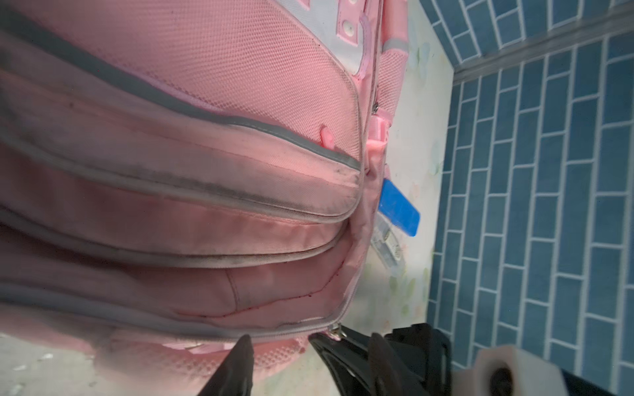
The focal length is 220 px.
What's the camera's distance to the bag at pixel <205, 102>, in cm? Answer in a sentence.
Looking through the camera, the bag at pixel <205, 102> is about 13.3 cm away.
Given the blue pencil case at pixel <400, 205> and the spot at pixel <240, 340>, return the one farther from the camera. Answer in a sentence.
Between the blue pencil case at pixel <400, 205> and the spot at pixel <240, 340>, the more distant from the lens is the blue pencil case at pixel <400, 205>.
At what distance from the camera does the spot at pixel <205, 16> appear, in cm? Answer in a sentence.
In this image, the depth of the spot at pixel <205, 16> is roughly 12.8 cm.
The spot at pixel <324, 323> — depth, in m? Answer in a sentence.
The spot at pixel <324, 323> lies at roughly 0.148 m from the camera.
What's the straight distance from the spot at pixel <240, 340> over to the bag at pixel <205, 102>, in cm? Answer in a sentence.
The estimated distance from the bag at pixel <205, 102> to the spot at pixel <240, 340> is 12.3 cm.
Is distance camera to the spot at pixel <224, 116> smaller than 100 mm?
no
